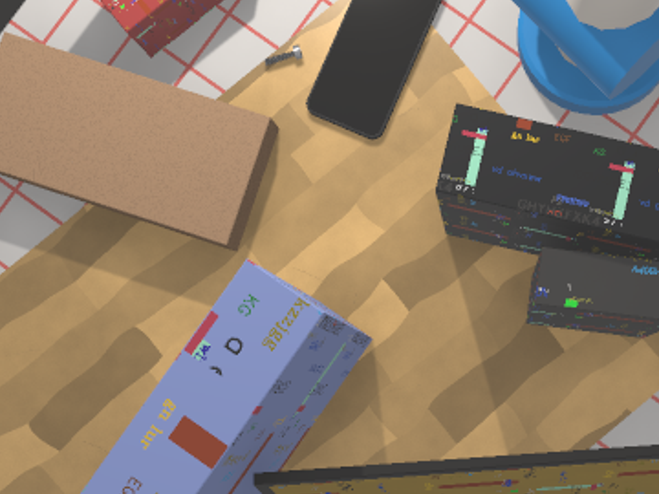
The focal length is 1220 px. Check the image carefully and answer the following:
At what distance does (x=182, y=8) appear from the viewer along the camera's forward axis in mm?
1015

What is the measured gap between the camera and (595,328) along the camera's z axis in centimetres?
93.3

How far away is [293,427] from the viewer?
90.1 centimetres

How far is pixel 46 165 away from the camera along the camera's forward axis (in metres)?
1.010

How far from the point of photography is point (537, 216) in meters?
0.799

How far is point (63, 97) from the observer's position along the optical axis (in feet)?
3.332

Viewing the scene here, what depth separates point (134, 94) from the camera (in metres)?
1.008

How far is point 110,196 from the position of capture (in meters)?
1.000

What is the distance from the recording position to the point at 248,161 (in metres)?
0.990

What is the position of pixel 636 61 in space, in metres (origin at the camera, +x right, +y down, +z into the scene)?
(0.220, -0.134, 0.868)
